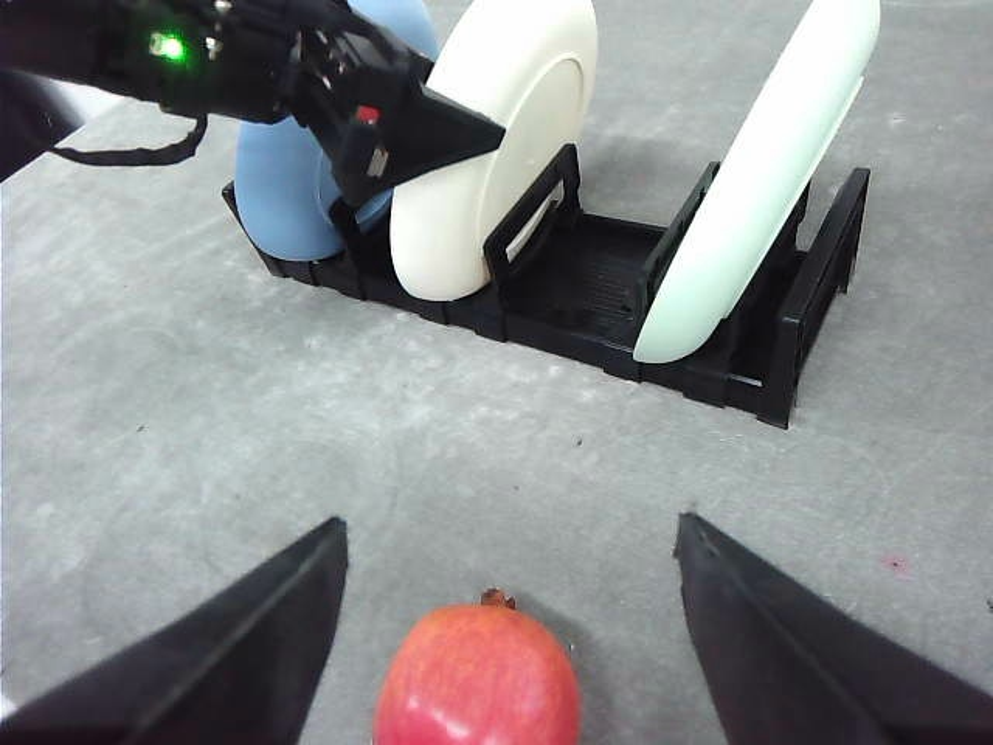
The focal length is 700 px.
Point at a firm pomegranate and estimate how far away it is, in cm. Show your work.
Pixel: (477, 683)
Edge pixels: (390, 666), (571, 666)
Span in the image = 571 - 390 = 181 px
Physical span: about 6.7 cm
Distance from the camera = focal length * physical span / span in the image = 700 * 6.7 / 181 = 25.9 cm
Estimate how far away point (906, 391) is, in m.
0.358
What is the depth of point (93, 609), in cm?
38.3
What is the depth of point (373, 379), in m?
0.449
